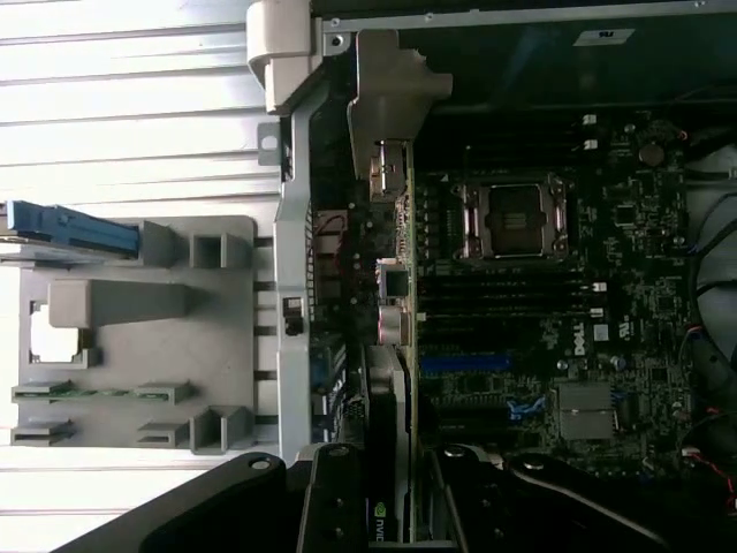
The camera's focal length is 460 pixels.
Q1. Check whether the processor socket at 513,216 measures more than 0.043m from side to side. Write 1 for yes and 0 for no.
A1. 1

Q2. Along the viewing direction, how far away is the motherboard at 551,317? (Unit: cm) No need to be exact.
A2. around 37cm

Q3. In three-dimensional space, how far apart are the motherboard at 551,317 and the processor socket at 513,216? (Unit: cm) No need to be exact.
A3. around 9cm

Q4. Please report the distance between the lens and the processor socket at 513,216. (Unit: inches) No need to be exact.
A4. around 15in

